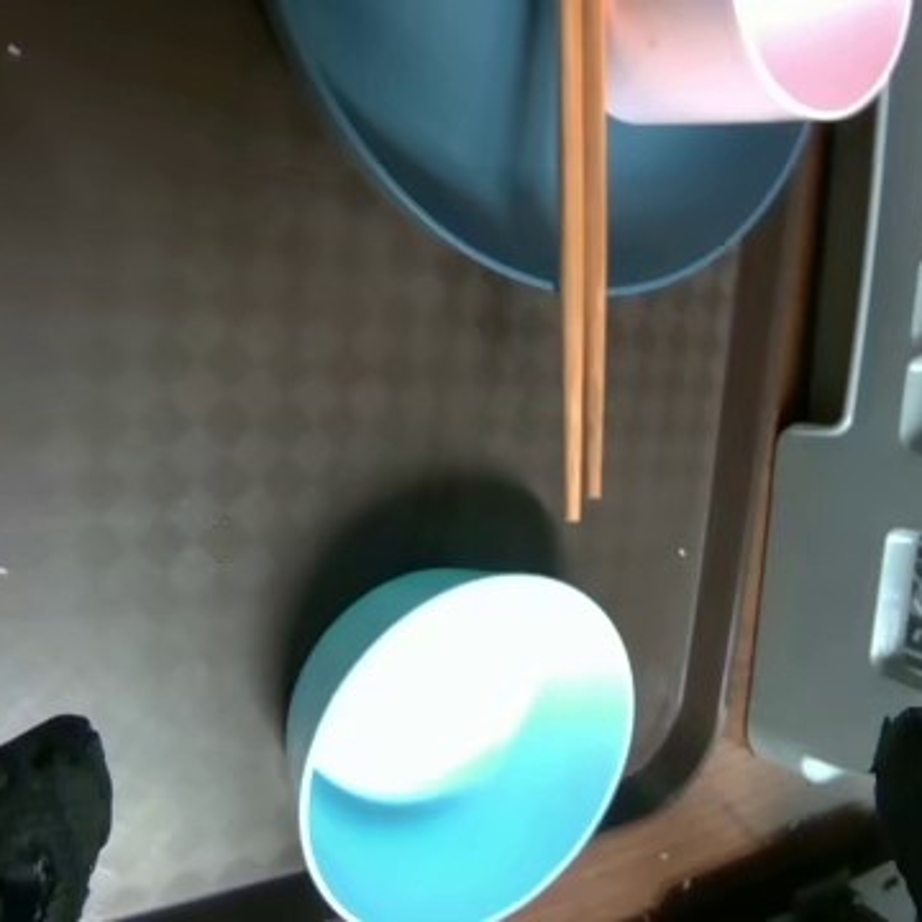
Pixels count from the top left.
vertical error from the gripper axis to the pinkish-white cup located at 715,60, wrist view	Up: 72 millimeters.
fingertip-to-light blue cup located at 459,728 lateral offset	Left: 9 millimeters.
the pinkish-white cup located at 715,60 side-to-side offset from the fingertips	Right: 62 millimeters.
axial distance tip to the pinkish-white cup located at 715,60	176 millimeters.
the light blue cup located at 459,728 forward distance from tips along the gripper's axis	161 millimeters.
